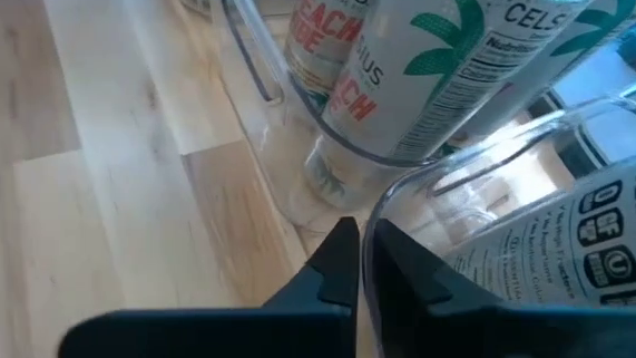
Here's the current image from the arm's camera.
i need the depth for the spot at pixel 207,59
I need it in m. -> Looks like 0.237 m.
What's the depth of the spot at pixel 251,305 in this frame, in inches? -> About 7.1 in from the camera.
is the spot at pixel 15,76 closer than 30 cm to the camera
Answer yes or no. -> yes
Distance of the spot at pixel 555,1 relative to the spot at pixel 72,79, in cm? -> Just about 23.2 cm.
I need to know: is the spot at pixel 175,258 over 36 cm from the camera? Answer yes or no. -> no
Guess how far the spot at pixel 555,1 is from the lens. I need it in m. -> Roughly 0.091 m from the viewpoint.
